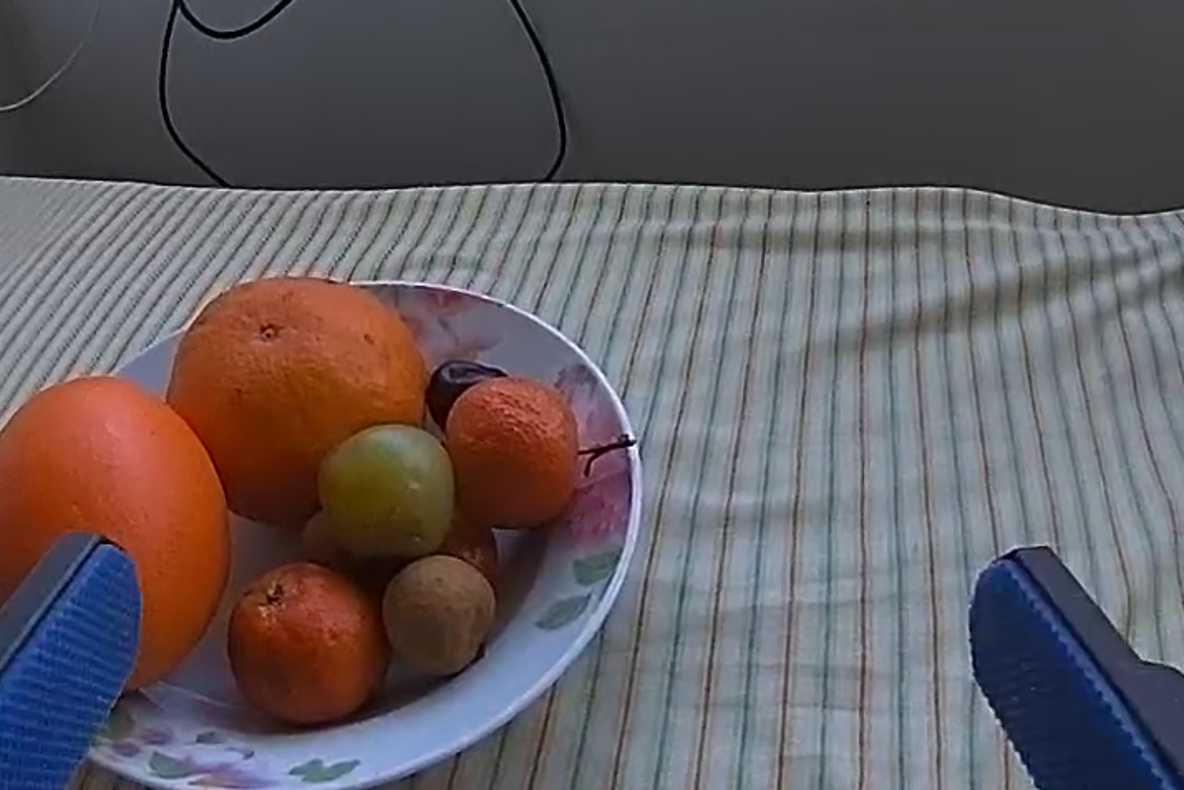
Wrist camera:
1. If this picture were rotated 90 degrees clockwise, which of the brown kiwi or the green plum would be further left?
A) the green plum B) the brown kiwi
B
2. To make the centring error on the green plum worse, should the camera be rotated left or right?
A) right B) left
A
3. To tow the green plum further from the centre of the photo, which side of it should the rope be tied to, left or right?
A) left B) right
A
